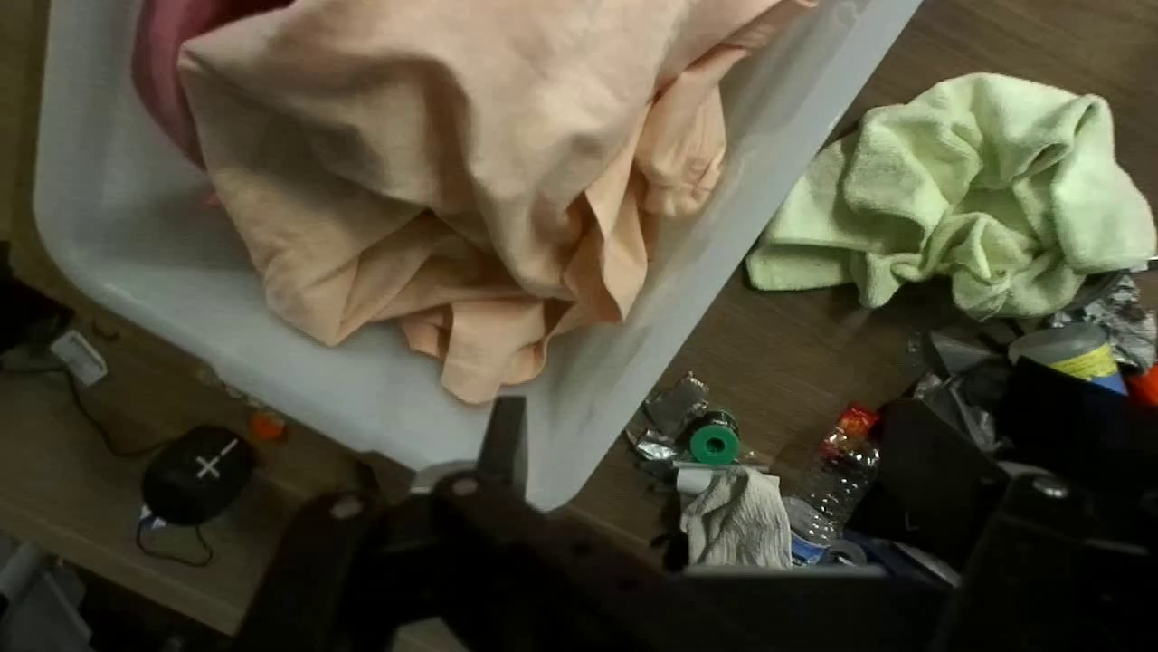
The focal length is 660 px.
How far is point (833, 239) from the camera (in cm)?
57.1
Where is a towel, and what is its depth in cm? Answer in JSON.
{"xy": [974, 191], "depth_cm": 53.5}
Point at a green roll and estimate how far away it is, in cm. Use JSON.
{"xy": [713, 445], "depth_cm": 68.3}
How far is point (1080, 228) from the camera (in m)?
0.498
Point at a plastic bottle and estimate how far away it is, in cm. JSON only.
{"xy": [842, 472], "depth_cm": 66.0}
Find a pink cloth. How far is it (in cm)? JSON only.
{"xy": [460, 148], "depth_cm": 24.0}
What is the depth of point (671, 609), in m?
0.078
